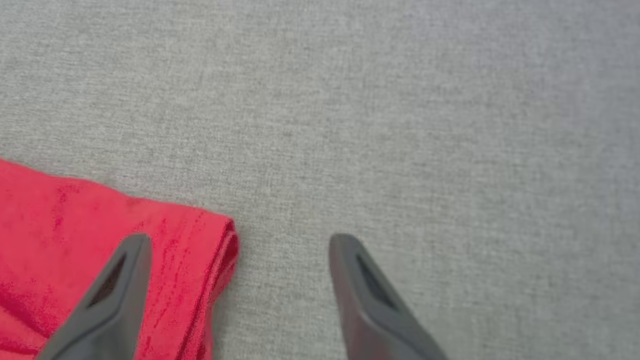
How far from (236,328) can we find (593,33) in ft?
0.687

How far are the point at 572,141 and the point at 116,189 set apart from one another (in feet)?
0.633

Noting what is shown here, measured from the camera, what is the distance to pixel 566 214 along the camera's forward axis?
0.193 m

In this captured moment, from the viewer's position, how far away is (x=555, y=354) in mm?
169

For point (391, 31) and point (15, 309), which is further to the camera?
point (391, 31)

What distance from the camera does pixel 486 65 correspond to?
0.736ft

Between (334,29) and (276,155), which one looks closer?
(276,155)

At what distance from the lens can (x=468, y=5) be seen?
242 millimetres

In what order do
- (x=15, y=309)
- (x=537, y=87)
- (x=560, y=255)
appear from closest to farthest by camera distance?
1. (x=15, y=309)
2. (x=560, y=255)
3. (x=537, y=87)

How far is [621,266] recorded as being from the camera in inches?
7.24

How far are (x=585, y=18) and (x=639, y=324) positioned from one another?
0.143 meters

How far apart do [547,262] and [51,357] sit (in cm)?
17.3

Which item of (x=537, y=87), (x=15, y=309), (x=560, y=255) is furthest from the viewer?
(x=537, y=87)

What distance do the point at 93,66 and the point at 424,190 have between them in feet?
0.553

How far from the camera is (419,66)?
222 millimetres

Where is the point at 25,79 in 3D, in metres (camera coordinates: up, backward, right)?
(0.053, -0.212, -0.150)

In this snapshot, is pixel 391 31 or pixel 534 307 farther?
pixel 391 31

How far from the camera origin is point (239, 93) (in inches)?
8.31

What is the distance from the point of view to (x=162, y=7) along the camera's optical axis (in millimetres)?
236

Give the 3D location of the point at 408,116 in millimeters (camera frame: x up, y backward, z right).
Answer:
(27, -209, 37)

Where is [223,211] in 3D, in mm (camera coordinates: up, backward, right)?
(-13, -184, -40)

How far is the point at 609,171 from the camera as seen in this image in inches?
7.95
